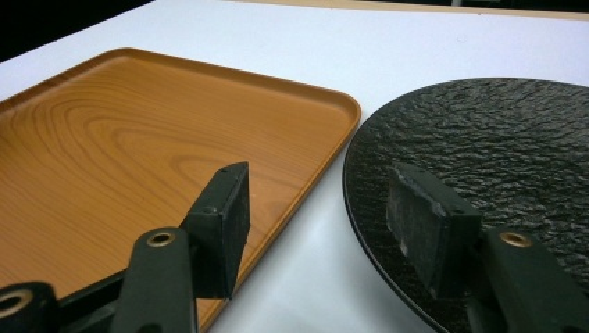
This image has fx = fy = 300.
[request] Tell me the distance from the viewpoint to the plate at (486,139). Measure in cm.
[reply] 20.2
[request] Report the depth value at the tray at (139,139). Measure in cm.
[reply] 27.0
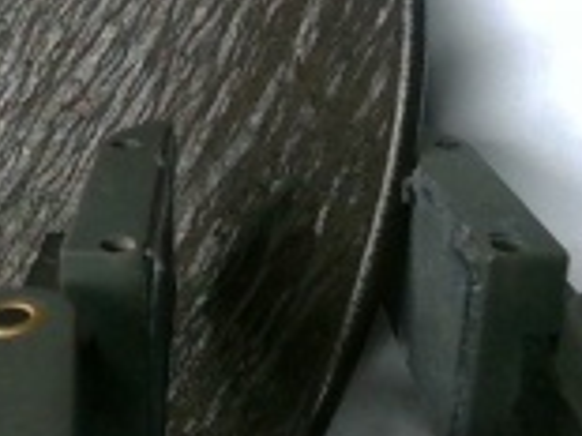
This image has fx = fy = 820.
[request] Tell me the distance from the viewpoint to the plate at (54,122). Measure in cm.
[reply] 14.8
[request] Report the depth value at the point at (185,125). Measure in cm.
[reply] 11.7
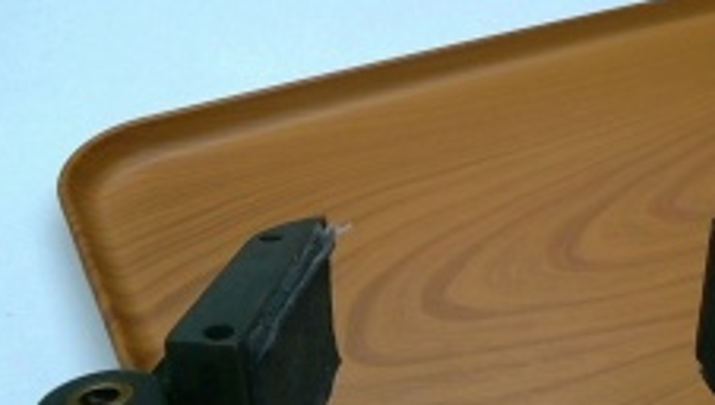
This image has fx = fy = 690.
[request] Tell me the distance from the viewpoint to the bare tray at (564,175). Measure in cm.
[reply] 25.1
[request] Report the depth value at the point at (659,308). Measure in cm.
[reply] 19.9
